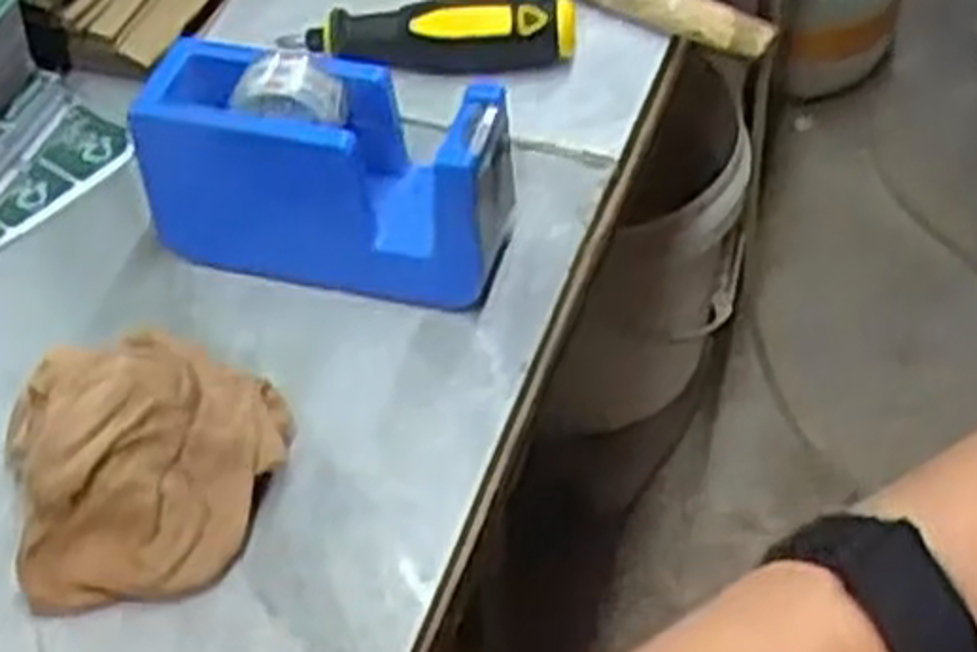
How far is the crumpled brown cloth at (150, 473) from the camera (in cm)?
44.1
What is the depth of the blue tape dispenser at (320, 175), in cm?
51.1
